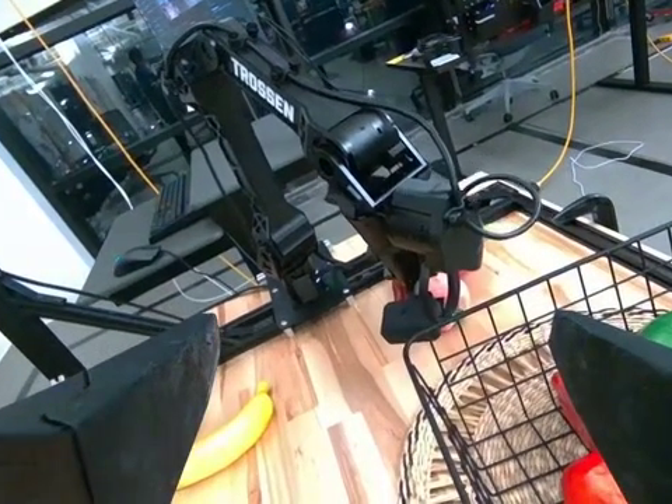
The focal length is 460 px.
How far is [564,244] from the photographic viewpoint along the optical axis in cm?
61.2

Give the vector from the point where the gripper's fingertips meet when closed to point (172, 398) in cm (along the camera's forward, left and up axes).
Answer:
(-2.5, 4.4, -0.9)

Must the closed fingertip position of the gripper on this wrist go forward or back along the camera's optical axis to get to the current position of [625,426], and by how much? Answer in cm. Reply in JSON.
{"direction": "back", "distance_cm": 2.8}

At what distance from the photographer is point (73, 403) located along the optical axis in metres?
0.06

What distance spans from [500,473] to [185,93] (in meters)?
0.52

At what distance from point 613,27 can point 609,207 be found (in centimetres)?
408.6

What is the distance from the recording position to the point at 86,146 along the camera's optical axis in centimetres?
338.8

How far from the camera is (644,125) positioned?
8.221 feet

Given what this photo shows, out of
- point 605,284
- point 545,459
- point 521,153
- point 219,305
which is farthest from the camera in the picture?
point 521,153

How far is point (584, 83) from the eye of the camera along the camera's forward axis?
10.925ft

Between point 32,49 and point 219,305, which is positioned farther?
point 32,49

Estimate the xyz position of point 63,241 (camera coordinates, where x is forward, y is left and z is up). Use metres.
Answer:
(3.426, 2.042, 0.079)

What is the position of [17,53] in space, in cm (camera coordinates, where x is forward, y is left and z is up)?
(305.2, 213.3, 132.7)

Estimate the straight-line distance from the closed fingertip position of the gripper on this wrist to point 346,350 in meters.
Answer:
0.52

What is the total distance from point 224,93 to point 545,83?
3682mm

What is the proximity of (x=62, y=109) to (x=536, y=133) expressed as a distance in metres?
3.33

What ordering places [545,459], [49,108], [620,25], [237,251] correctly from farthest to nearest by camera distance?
[620,25] > [49,108] > [237,251] > [545,459]

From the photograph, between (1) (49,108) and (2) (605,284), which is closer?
(2) (605,284)

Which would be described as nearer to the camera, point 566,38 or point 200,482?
point 200,482

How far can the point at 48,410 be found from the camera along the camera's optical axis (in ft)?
0.20

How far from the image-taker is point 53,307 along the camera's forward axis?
609 mm

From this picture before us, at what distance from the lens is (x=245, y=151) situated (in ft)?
1.91

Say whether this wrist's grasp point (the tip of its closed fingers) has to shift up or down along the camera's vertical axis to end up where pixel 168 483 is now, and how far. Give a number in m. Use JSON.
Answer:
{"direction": "down", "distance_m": 0.024}

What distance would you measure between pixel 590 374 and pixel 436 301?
390 millimetres

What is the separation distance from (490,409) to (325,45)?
3.55 meters

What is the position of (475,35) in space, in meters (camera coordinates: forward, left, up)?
(2.133, -0.669, 1.038)

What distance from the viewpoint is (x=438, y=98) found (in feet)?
8.70
